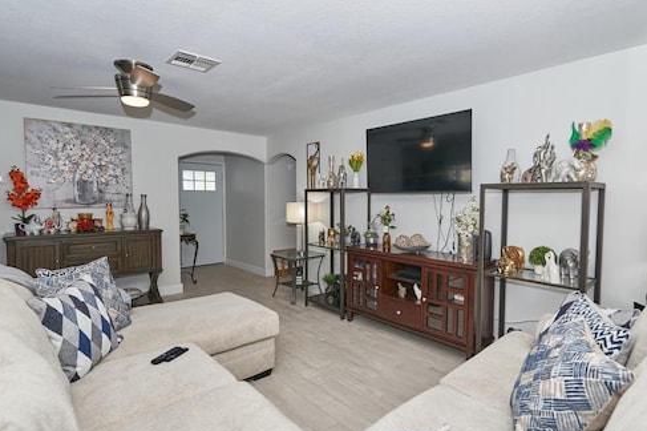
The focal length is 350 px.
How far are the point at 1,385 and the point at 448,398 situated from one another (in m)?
1.53

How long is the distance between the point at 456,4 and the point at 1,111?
4770mm

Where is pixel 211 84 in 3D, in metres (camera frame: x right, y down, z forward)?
(-1.00, -1.20, 3.28)

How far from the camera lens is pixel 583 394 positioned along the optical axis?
1.04 meters

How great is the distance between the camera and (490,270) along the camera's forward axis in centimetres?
287

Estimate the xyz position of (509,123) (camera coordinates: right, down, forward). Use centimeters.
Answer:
(164, -81, 296)

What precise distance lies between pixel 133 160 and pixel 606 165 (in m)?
5.22

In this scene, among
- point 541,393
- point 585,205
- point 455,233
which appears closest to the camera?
point 541,393

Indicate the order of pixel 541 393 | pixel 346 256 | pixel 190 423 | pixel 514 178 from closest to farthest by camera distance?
pixel 541 393, pixel 190 423, pixel 514 178, pixel 346 256

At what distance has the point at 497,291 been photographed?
3127 millimetres

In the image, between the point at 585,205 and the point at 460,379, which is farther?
the point at 585,205

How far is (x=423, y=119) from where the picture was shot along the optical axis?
350cm

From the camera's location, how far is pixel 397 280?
139 inches

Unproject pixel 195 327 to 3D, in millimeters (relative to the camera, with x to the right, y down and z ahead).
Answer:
(-845, 752, 2453)

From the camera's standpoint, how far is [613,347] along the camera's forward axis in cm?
133

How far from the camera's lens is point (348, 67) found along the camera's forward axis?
9.11 feet

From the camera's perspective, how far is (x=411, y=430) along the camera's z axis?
1.35 metres

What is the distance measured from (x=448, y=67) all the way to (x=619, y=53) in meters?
1.17

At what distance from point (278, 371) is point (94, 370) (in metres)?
1.31

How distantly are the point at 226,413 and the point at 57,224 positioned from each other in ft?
13.0

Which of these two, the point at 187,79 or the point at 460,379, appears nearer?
the point at 460,379

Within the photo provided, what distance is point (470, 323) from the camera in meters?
2.87

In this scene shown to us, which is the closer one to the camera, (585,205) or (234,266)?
(585,205)
